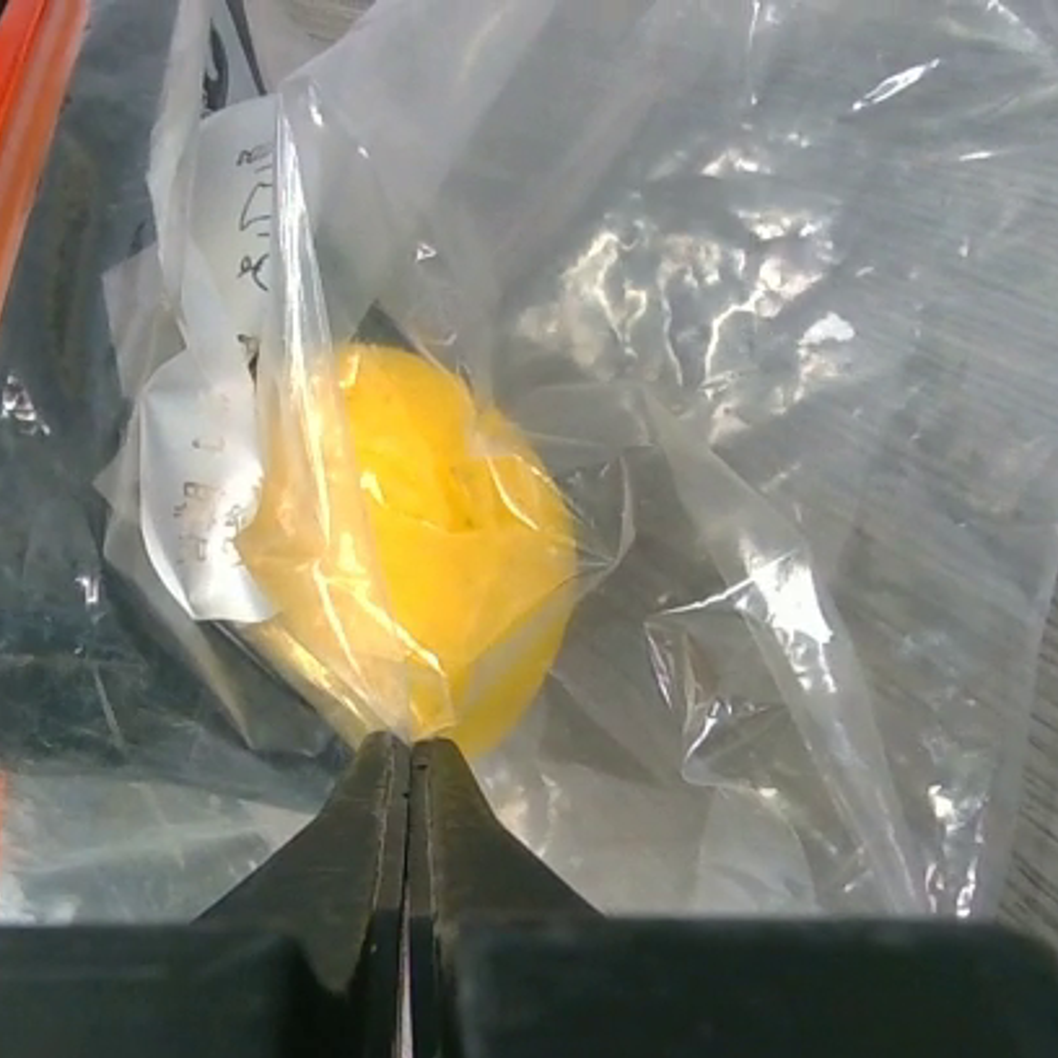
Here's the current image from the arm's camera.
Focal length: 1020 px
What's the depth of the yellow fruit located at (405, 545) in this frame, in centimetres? 16.0
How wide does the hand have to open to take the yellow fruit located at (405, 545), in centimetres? 5.8
